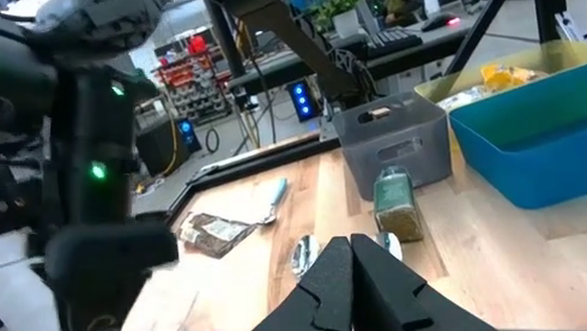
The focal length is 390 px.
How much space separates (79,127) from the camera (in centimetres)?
25.2

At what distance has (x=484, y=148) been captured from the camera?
15.82 inches

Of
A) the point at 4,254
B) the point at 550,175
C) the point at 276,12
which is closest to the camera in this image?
the point at 550,175

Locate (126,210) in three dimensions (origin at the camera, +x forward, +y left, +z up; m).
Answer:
(0.269, 0.114, -0.031)

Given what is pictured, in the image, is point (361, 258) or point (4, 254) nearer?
point (361, 258)

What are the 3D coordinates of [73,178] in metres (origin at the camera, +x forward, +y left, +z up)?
(0.247, 0.136, -0.008)

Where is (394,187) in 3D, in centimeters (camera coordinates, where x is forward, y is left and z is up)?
(42.2, -11.2, -2.5)

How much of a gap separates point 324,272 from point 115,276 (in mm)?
167

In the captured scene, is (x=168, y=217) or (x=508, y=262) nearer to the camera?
(x=508, y=262)

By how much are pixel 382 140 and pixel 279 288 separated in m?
0.221

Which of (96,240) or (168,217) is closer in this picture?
(96,240)

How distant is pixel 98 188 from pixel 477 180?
39.7 cm

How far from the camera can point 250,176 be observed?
77.1cm

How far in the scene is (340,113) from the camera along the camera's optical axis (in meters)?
0.675

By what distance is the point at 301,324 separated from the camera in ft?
0.194

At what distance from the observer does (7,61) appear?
8.91 inches

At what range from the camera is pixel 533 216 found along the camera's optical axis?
35.4 centimetres

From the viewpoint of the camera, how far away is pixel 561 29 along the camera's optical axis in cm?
63.5

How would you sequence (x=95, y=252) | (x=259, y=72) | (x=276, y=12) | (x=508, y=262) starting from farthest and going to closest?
(x=259, y=72)
(x=276, y=12)
(x=508, y=262)
(x=95, y=252)

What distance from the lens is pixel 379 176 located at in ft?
1.515

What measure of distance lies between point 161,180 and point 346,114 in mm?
4025

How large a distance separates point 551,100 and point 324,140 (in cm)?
38.1
